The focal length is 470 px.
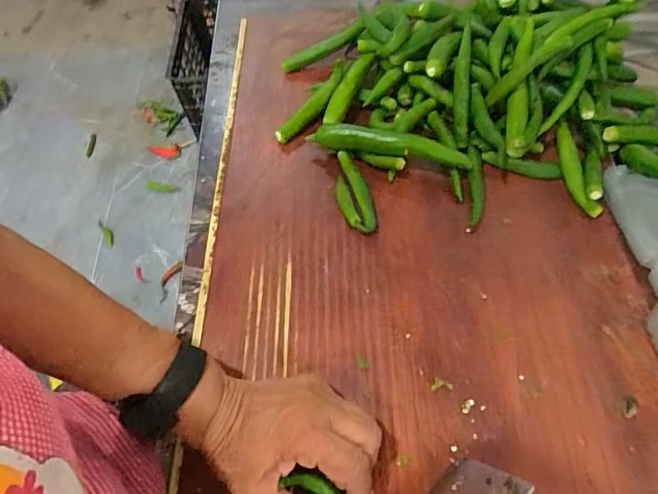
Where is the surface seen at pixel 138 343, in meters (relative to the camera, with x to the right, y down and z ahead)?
(-0.120, 0.061, 0.297)

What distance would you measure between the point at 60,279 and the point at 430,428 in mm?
271

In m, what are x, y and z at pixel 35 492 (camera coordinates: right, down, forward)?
(-0.114, 0.096, 0.184)

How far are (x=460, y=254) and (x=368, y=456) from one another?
0.673 ft

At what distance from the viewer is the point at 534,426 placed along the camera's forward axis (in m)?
0.339

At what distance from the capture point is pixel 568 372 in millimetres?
358

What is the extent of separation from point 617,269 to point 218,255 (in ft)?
1.193

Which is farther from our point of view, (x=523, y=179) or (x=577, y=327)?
(x=523, y=179)

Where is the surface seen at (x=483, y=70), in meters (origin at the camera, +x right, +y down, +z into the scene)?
(0.165, -0.189, 0.497)

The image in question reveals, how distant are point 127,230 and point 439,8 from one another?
124.5 cm

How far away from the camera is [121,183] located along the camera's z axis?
1634 mm

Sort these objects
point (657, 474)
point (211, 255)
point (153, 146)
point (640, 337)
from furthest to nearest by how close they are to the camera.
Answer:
point (153, 146) → point (211, 255) → point (640, 337) → point (657, 474)

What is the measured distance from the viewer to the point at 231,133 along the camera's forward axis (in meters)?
0.556

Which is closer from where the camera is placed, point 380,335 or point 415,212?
point 380,335

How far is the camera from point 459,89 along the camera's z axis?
0.506 metres

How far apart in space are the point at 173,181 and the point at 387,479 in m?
1.364

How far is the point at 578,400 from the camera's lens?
34.6 cm

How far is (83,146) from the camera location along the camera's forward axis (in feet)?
5.783

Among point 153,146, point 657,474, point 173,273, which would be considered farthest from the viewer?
point 153,146

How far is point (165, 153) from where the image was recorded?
5.273 ft

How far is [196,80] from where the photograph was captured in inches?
56.87

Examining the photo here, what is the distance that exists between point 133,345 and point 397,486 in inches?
8.01
